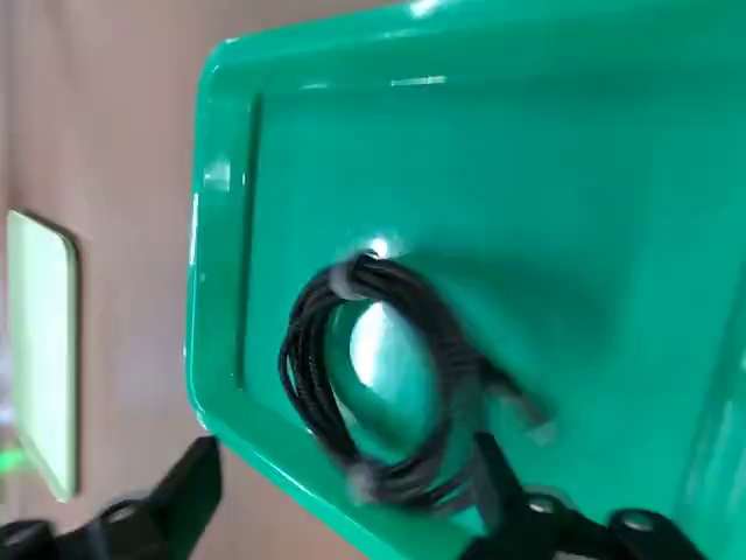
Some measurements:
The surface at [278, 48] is 2.8cm above the work surface.
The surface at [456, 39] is 2.1cm above the work surface.
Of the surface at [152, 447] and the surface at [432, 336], the surface at [432, 336] is higher.
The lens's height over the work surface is 19.7cm.
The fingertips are 8.6cm off the work surface.
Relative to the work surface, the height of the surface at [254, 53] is 2.8cm.
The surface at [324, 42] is 2.6cm above the work surface.
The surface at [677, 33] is 1.6cm above the work surface.
